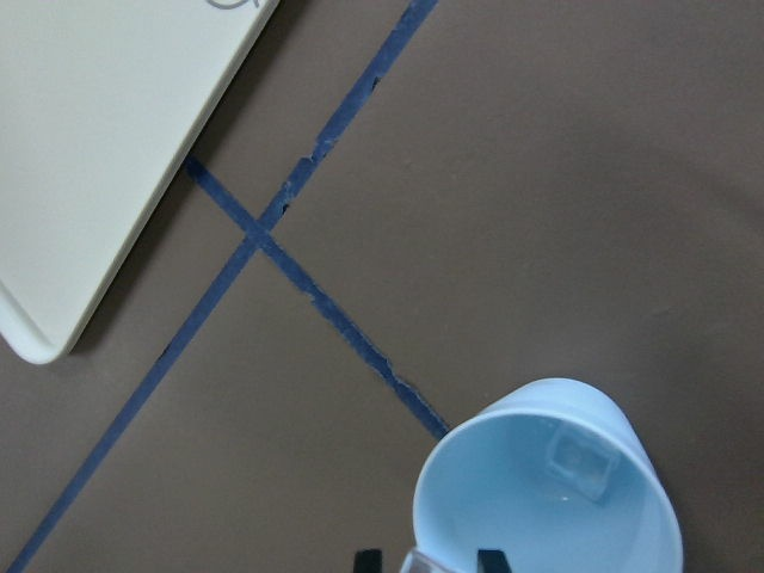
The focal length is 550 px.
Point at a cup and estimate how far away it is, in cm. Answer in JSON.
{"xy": [544, 480], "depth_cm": 22.9}
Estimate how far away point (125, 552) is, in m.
0.346
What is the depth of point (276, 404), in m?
0.293
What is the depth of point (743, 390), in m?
0.210
